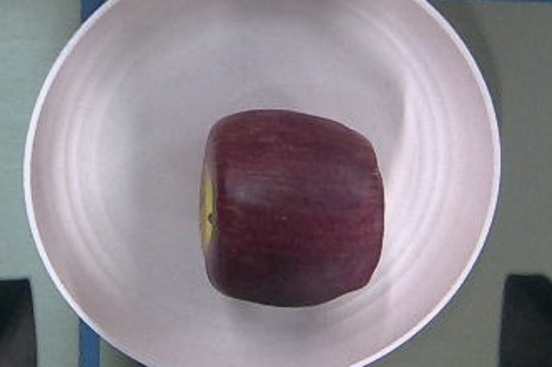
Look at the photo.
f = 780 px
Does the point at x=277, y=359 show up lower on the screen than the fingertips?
Yes.
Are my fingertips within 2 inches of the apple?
No.
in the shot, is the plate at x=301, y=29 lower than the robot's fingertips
No.
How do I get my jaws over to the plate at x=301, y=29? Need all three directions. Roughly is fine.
Roughly 1 inch to the right, 1 inch up and 7 inches forward.
